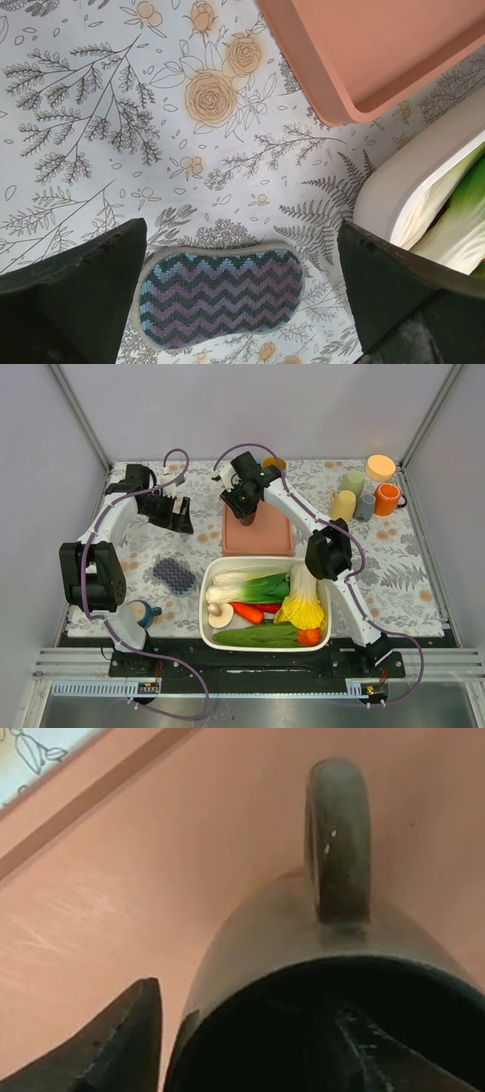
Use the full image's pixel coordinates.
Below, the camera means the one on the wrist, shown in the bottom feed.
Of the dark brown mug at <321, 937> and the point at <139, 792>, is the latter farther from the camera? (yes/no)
Yes
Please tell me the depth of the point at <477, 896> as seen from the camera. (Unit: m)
0.208m
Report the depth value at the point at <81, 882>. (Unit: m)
0.203m
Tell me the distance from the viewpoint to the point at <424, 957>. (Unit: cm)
12.6cm
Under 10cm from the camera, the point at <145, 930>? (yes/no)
No
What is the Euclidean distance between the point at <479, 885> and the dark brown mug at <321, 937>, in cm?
9.3cm
